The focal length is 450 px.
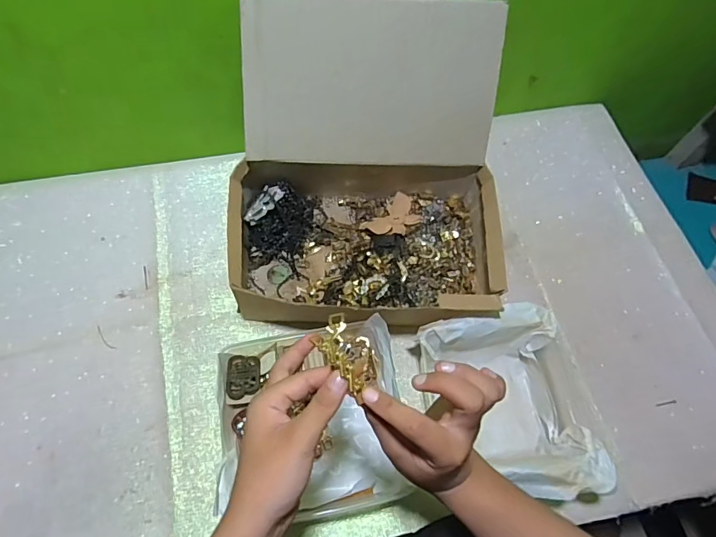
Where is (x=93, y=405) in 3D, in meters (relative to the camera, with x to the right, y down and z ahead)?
(-0.324, 0.167, 0.530)

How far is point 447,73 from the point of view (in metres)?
0.57

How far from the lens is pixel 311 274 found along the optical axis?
0.62 metres

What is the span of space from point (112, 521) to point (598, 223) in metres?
0.76

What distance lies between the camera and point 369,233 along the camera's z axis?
63.7cm

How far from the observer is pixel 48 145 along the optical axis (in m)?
0.61

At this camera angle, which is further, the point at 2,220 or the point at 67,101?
the point at 2,220

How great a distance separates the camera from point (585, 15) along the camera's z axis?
26.06 inches

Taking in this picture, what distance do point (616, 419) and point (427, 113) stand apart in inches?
17.88

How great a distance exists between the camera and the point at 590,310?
646mm

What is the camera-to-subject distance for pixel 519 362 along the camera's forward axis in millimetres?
596

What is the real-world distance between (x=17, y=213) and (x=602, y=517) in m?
0.87

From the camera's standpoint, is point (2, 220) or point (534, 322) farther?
point (2, 220)

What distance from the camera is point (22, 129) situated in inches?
22.98

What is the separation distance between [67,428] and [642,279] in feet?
2.59

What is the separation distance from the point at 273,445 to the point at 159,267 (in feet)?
1.39

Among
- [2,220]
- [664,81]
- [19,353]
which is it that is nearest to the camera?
[19,353]

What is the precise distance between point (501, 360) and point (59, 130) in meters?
0.67

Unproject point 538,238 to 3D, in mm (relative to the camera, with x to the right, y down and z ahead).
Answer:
(267, -45, 695)

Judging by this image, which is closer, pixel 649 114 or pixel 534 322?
pixel 534 322

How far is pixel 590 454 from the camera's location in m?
0.48

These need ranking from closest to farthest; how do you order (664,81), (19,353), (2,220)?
(19,353), (2,220), (664,81)

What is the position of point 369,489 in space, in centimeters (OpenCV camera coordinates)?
(1.2, 25.0, 50.9)
